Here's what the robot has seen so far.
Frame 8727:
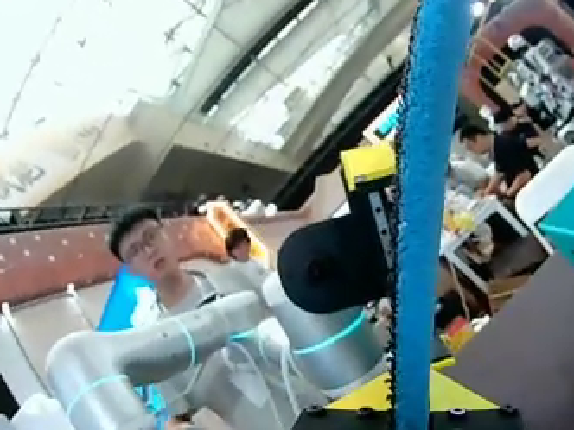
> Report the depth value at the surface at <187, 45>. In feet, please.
15.6 ft.
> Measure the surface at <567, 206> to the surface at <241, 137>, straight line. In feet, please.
21.6 ft.
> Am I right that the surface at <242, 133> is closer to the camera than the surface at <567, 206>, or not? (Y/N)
N.
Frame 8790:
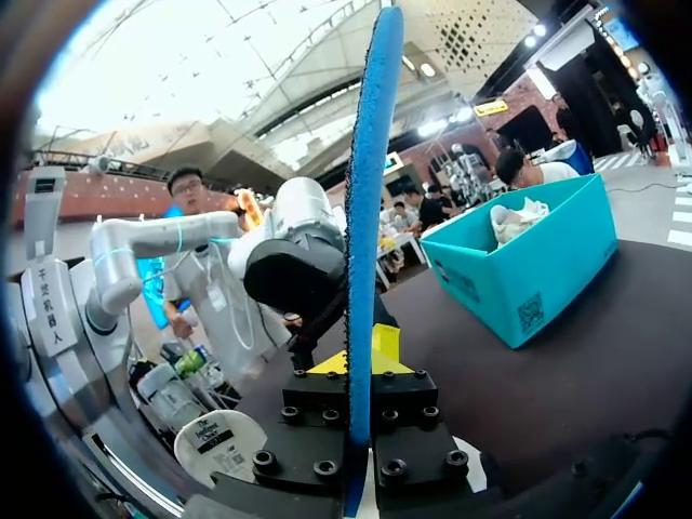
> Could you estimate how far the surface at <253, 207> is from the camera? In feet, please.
15.4 ft.
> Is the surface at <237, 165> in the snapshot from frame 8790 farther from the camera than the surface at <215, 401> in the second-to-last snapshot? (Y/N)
Y.
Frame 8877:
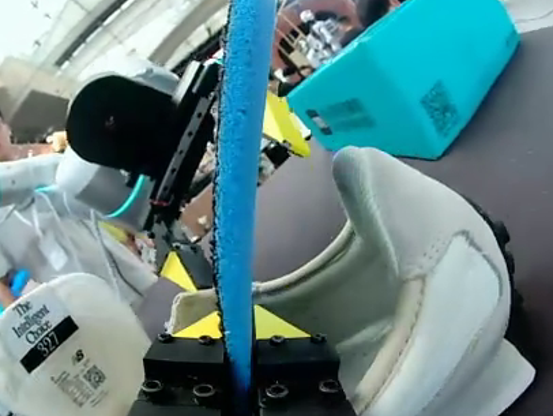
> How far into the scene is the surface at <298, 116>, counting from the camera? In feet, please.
1.8 ft.
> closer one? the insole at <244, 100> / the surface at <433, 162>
The insole at <244, 100>.
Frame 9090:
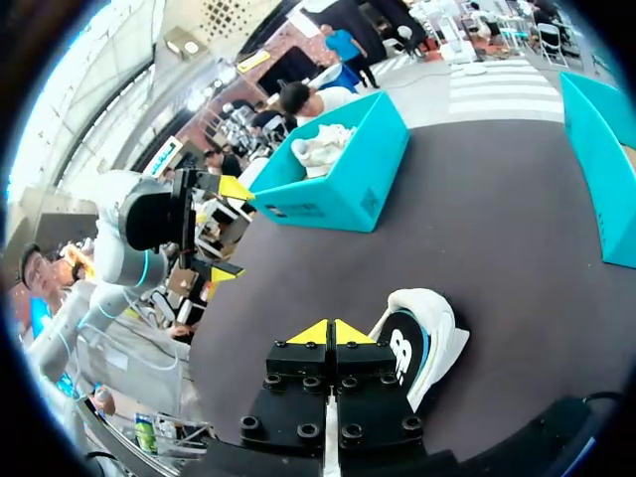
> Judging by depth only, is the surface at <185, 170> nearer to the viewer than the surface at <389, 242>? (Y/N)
Y.
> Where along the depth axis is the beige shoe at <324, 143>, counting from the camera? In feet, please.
1.6 ft.
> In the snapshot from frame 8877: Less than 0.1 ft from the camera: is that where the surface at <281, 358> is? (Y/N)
N.
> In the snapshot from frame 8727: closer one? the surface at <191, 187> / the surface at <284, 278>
The surface at <284, 278>.
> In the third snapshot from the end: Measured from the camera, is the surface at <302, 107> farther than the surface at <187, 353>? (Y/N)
Y.
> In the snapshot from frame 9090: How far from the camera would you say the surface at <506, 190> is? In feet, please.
0.8 ft.
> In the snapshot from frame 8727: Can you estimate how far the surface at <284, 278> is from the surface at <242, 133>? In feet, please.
21.9 ft.
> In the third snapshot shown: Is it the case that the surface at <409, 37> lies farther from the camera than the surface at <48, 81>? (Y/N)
N.
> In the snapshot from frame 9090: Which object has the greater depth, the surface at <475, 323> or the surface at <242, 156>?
The surface at <242, 156>.
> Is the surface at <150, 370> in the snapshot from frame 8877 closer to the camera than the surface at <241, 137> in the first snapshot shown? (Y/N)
Y.
